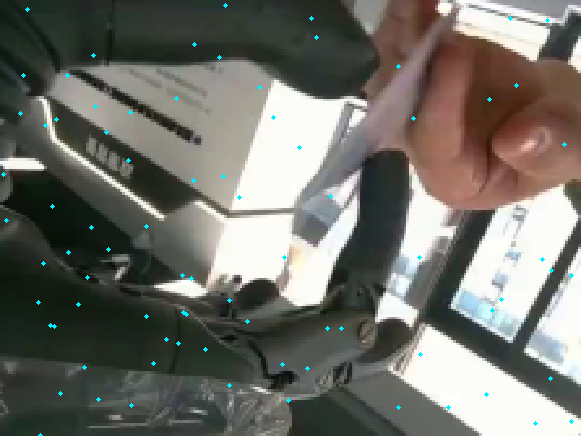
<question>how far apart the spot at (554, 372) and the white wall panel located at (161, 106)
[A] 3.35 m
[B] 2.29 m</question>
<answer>A</answer>
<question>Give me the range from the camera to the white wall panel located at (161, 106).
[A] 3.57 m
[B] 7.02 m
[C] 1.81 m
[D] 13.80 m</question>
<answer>A</answer>
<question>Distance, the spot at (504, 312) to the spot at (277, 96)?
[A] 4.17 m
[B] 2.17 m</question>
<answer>B</answer>
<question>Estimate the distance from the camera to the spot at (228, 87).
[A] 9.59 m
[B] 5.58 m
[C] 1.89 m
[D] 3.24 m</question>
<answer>D</answer>
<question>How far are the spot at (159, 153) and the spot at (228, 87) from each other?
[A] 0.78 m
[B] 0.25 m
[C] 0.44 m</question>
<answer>A</answer>
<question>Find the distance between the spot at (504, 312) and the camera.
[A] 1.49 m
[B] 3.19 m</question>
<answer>B</answer>
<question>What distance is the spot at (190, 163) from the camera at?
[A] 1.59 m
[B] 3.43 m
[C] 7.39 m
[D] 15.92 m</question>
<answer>B</answer>
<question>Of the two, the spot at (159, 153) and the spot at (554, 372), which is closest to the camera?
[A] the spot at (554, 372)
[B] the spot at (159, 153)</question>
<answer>A</answer>
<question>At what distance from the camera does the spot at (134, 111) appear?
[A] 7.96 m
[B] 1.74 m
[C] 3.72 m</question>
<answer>C</answer>
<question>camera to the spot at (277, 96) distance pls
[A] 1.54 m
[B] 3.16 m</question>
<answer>B</answer>
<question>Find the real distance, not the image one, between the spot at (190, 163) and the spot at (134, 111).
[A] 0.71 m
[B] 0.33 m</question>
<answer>A</answer>
